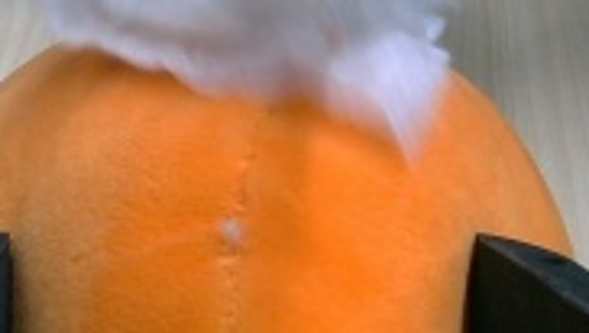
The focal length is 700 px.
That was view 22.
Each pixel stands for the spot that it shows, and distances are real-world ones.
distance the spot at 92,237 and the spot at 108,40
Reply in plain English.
The actual distance between the spot at 92,237 and the spot at 108,40 is close to 0.026 meters.

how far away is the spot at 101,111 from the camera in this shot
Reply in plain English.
In this image, the depth of the spot at 101,111 is roughly 0.088 meters.

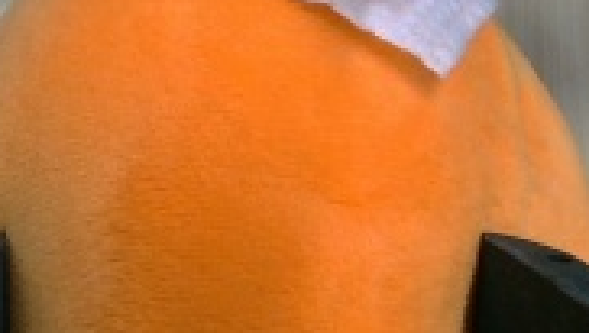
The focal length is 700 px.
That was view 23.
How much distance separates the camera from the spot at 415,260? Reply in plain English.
The spot at 415,260 sits 0.089 meters from the camera.

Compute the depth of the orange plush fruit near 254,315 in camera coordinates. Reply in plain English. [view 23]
The orange plush fruit near 254,315 lies at roughly 0.080 meters from the camera.

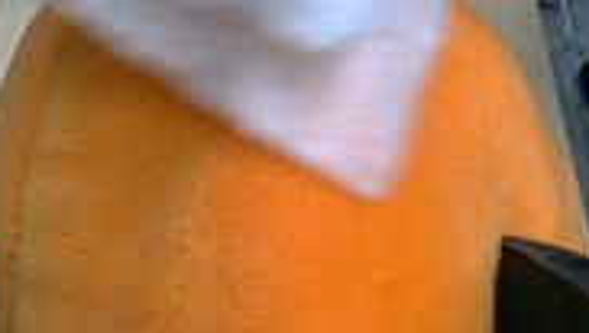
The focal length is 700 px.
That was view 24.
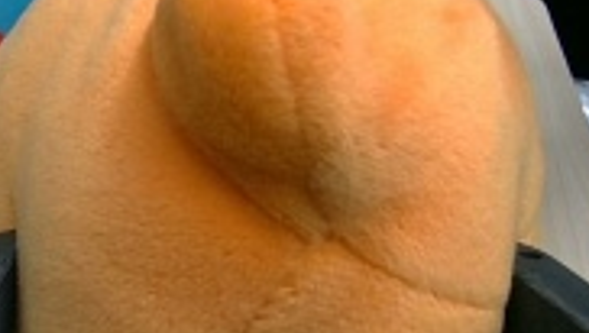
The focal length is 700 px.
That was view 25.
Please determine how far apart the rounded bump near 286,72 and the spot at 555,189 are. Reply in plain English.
The 3D distance between the rounded bump near 286,72 and the spot at 555,189 comes to 0.241 meters.

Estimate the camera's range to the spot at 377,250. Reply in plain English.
In this image, the depth of the spot at 377,250 is roughly 0.073 meters.

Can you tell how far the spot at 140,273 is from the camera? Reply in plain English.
In this image, the depth of the spot at 140,273 is roughly 0.072 meters.

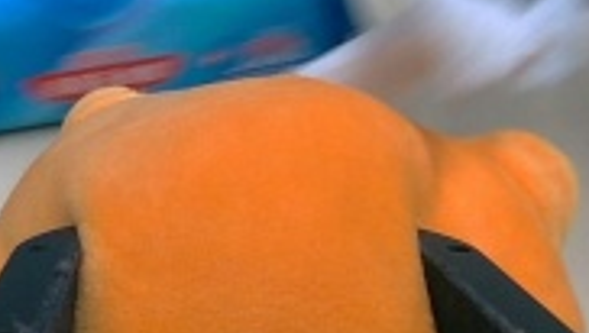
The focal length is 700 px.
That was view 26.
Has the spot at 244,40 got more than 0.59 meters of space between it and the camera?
no

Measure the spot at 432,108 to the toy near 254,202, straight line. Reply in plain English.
A string stretched from the spot at 432,108 to the toy near 254,202 would measure 0.223 meters.

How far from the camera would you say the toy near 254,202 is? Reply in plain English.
The toy near 254,202 lies at roughly 0.094 meters from the camera.

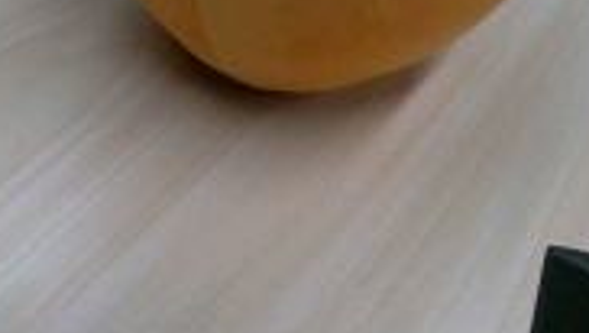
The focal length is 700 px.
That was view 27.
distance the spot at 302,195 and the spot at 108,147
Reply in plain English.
The distance from the spot at 302,195 to the spot at 108,147 is 0.054 meters.

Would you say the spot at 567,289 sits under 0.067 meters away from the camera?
no

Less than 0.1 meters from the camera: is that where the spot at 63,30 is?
no

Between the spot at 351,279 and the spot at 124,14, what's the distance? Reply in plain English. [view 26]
From the spot at 351,279 to the spot at 124,14 it is 0.198 meters.

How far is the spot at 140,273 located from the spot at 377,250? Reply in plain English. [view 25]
Measured point to point, the spot at 140,273 and the spot at 377,250 are 0.024 meters apart.

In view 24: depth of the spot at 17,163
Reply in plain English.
From the lens, the spot at 17,163 is about 0.084 meters away.

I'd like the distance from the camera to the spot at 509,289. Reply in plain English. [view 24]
The distance between the lens and the spot at 509,289 is 0.092 meters.

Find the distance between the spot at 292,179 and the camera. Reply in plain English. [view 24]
The range from the camera to the spot at 292,179 is 0.083 meters.

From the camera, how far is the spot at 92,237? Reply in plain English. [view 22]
Looking through the camera, the spot at 92,237 is about 0.081 meters away.

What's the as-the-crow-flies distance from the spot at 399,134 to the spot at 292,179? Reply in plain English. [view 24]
As the crow flies, the spot at 399,134 to the spot at 292,179 is 0.016 meters.

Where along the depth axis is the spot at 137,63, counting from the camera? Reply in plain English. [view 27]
The range from the camera to the spot at 137,63 is 0.215 meters.

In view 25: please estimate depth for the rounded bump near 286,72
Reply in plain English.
From where the picture was taken, the rounded bump near 286,72 is about 0.068 meters away.

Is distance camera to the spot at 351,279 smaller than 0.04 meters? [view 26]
no

